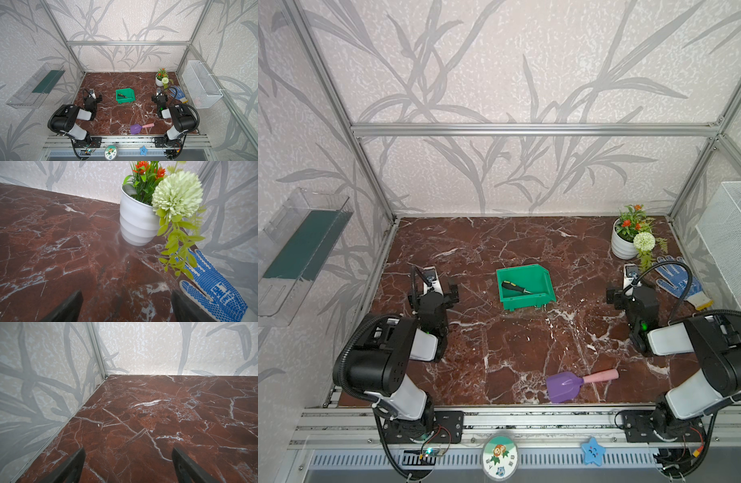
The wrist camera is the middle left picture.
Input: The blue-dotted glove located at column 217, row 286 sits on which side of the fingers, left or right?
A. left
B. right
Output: B. right
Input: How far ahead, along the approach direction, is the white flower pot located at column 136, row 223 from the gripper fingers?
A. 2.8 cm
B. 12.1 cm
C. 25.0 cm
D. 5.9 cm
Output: B. 12.1 cm
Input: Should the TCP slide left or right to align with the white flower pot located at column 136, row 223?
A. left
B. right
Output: B. right
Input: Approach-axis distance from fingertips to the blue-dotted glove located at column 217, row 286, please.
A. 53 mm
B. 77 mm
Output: B. 77 mm
